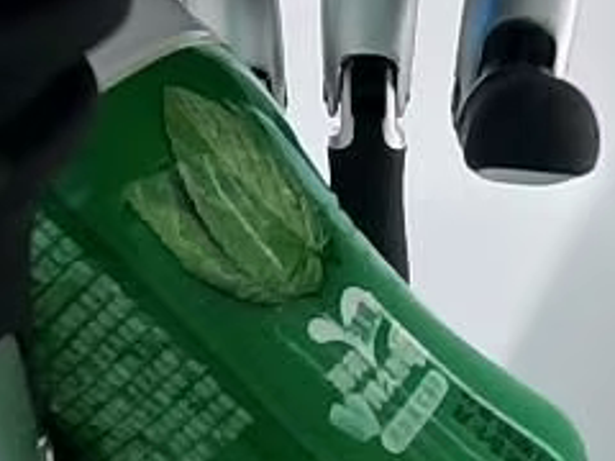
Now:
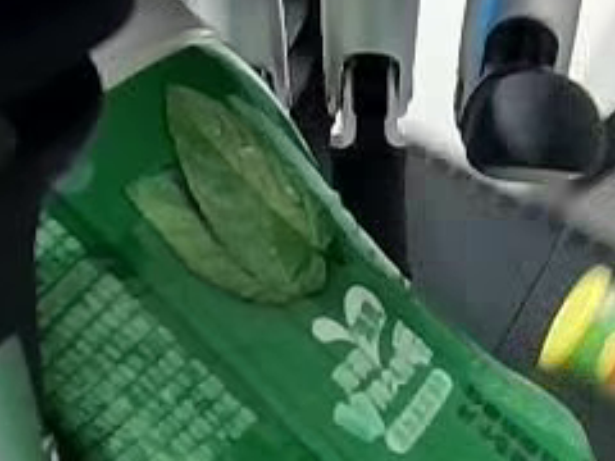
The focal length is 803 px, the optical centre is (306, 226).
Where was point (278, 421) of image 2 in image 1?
moved
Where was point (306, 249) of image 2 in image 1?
moved
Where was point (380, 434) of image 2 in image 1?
moved
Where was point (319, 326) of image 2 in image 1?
moved
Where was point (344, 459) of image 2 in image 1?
moved
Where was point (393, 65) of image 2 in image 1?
on the gripper
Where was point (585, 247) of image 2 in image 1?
out of view
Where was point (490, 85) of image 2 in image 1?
on the gripper
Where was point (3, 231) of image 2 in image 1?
on the gripper
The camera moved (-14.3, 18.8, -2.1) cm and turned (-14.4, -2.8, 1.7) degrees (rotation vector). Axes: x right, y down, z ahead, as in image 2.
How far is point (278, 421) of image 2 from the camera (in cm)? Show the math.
Same point in image 1: it moved, so can't triangulate
Depth by eye ~ 10.3 cm
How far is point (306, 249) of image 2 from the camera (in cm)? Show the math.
Same point in image 1: it moved, so can't triangulate
Depth by eye ~ 10.6 cm
